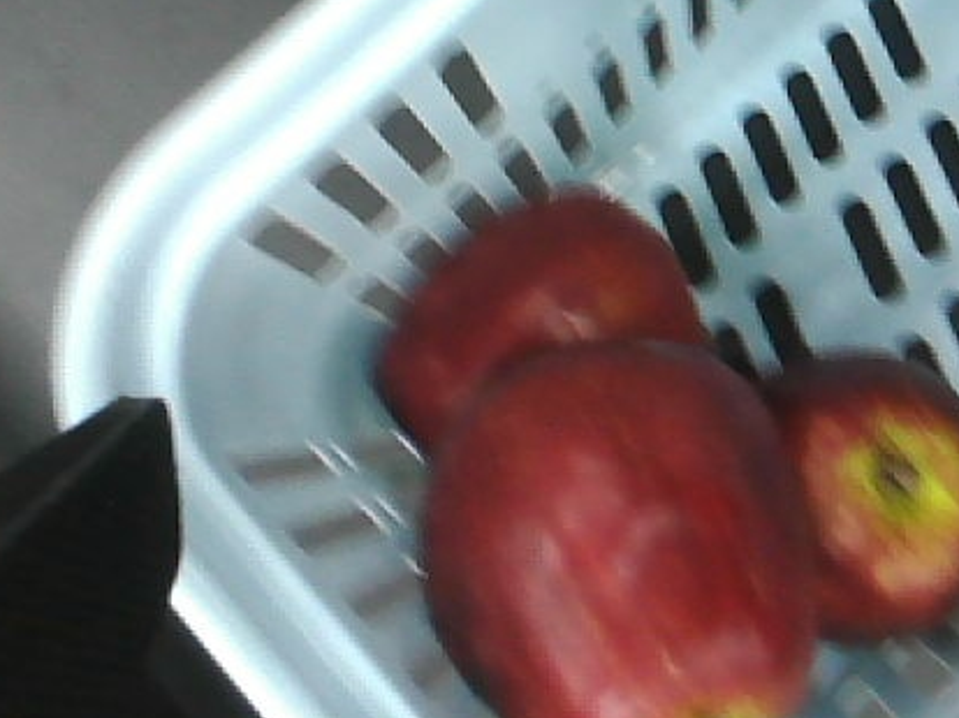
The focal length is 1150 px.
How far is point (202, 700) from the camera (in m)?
0.341
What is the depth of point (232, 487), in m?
0.207
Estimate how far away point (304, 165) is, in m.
0.216
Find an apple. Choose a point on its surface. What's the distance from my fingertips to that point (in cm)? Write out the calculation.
Where the fingertips would meet: pixel (601, 483), depth ≈ 12.0 cm
Apple: pixel (617, 526), depth ≈ 21.0 cm
Forward = object depth - fingertip depth = 21.0 - 12.0 = 9.0 cm
Right of the fingertips ≈ 0.3 cm
Down from the fingertips ≈ 3.0 cm
Straight-line distance = sqrt(forward^2 + right^2 + down^2) = sqrt(9.0^2 + 0.3^2 + 3.0^2) = 9.5 cm
